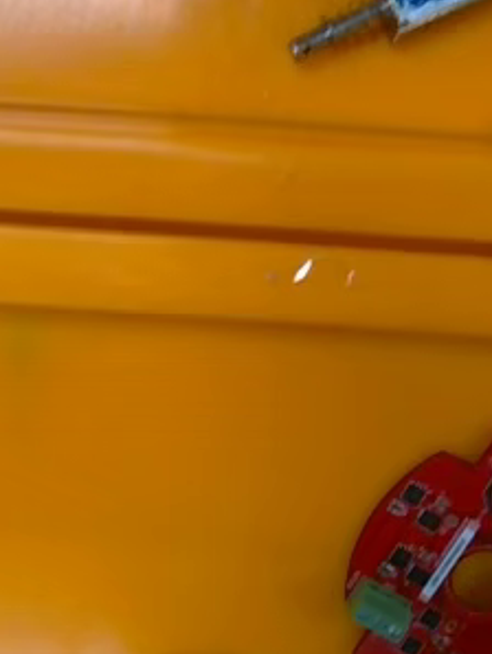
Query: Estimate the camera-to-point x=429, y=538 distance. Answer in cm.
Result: 24.1 cm
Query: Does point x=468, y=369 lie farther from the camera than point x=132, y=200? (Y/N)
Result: Y
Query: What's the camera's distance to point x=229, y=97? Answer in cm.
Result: 22.2 cm
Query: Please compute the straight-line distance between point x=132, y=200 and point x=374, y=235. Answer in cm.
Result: 4.5 cm
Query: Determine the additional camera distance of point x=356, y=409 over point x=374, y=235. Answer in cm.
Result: 7.2 cm
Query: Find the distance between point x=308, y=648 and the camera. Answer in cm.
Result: 25.2 cm
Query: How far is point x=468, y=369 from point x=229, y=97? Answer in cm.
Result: 9.5 cm
